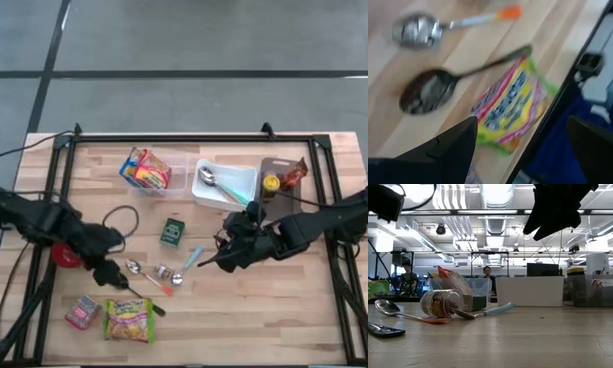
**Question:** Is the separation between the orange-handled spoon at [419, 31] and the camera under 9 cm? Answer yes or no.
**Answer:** No

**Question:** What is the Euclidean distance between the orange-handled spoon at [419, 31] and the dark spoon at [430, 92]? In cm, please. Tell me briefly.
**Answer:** The distance is about 5.8 cm.

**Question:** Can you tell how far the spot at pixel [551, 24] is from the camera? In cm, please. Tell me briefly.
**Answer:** Its depth is about 28.4 cm.

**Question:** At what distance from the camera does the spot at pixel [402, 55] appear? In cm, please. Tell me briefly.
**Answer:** Roughly 17.3 cm.

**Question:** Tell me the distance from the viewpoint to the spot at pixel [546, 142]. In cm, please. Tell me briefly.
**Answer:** It's roughly 61.4 cm from the lens.

